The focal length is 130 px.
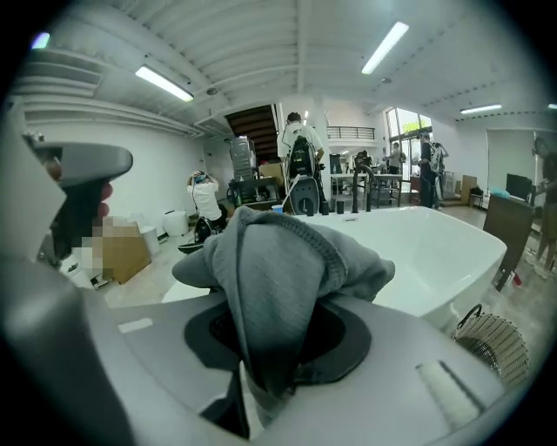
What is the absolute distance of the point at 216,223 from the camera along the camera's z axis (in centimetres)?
195.7

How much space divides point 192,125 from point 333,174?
3.805 metres

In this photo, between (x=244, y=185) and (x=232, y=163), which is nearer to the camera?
(x=244, y=185)

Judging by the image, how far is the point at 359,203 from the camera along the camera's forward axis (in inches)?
113.09

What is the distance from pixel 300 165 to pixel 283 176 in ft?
5.314

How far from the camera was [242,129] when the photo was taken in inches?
126.70

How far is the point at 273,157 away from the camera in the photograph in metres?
4.319

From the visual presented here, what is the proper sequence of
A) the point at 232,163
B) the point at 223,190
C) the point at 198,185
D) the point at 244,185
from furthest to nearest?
1. the point at 223,190
2. the point at 232,163
3. the point at 244,185
4. the point at 198,185

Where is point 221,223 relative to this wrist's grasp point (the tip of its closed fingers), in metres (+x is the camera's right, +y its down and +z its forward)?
(-0.992, -0.013, 1.946)

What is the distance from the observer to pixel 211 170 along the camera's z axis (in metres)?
4.132

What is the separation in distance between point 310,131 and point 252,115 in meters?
2.658

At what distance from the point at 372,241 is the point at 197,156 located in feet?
15.212

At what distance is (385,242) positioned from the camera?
73.7 centimetres

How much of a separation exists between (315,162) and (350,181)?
5.827ft

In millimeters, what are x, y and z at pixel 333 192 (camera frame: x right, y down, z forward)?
(1313, -712, 3156)

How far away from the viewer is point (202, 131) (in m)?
2.925

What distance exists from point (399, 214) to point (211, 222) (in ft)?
7.244

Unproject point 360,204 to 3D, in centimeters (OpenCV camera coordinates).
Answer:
(189.0, -40.2, 286.0)

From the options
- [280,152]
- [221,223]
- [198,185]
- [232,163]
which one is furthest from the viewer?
[232,163]

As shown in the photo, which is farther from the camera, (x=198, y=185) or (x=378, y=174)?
(x=378, y=174)

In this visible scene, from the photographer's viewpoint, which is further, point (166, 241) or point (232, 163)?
point (232, 163)

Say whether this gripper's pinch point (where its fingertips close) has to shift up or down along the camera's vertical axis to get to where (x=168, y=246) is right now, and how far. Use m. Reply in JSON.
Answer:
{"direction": "down", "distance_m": 0.408}

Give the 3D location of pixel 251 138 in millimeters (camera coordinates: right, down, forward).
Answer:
(-941, -2533, 3559)

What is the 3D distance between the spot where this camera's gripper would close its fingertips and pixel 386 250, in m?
0.960

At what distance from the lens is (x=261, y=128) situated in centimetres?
329.0

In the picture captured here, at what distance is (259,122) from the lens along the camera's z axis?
3104 millimetres

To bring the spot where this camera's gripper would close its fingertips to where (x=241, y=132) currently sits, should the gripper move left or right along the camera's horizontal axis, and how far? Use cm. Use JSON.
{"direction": "left", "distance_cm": 117.6}
